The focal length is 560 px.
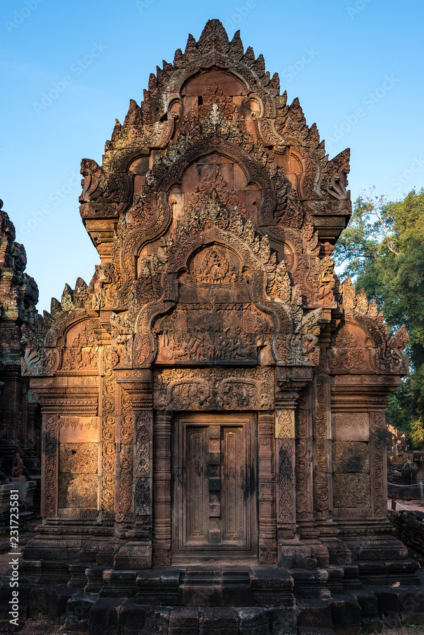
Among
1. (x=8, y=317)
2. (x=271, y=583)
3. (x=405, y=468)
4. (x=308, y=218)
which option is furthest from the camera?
(x=405, y=468)

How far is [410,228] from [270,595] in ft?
87.6

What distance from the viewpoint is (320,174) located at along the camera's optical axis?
8.67 metres

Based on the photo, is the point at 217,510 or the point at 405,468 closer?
the point at 217,510

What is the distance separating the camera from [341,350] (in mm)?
8758

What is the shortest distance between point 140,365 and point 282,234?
2846mm

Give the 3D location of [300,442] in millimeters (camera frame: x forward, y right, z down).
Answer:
(7805, 1241, 1742)

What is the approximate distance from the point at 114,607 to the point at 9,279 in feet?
46.7

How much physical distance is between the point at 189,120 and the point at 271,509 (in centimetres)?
589

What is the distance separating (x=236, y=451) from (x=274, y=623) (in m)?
2.19

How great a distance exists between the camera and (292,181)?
877 cm

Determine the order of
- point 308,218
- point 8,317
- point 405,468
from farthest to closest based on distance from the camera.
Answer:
point 405,468
point 8,317
point 308,218

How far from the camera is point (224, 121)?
8.43 metres

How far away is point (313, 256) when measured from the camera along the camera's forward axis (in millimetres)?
8156

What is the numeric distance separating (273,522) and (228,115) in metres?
6.12

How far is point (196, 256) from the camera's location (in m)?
7.95

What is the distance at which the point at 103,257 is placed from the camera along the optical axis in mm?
8805

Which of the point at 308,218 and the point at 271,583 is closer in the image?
the point at 271,583

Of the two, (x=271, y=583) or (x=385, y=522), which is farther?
(x=385, y=522)

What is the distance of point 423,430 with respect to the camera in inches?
1158

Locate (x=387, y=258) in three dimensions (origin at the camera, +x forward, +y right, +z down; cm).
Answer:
(3062, 960, -322)

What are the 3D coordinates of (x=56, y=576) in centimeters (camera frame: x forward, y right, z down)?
(804, -224, 372)

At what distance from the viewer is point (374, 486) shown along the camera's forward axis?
846 cm
